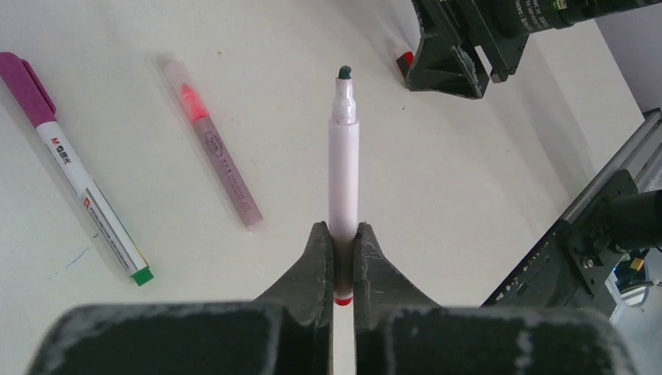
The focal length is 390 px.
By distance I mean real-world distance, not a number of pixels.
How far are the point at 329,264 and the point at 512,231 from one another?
0.332 metres

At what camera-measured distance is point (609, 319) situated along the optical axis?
0.413 metres

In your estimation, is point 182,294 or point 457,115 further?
point 457,115

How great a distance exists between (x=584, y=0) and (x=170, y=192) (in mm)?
261

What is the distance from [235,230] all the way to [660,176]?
0.646m

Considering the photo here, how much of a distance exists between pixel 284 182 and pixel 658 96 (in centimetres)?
67.3

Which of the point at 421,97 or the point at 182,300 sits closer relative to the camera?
the point at 182,300

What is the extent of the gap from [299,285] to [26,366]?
18.5 cm

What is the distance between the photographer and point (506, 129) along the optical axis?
1.343ft

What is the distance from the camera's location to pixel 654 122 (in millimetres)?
589

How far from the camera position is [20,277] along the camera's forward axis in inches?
7.82

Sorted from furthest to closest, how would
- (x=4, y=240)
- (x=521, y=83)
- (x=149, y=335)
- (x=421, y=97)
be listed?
(x=521, y=83) → (x=421, y=97) → (x=4, y=240) → (x=149, y=335)

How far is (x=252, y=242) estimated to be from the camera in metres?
0.256

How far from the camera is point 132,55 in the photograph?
0.810ft

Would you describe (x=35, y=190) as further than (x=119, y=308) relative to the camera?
Yes

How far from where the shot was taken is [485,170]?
37.8cm

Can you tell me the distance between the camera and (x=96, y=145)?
0.227 m

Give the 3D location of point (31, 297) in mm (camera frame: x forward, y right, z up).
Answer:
(199, -149, -54)

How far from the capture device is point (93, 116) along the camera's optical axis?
0.229 meters

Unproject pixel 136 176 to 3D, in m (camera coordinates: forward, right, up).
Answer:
(0.233, -0.114, 0.007)

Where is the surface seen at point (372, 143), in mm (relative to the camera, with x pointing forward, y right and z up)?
(319, 35, 36)

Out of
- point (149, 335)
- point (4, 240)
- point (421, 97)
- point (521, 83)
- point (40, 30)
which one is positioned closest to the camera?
point (149, 335)

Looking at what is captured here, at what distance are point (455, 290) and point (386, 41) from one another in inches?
9.12
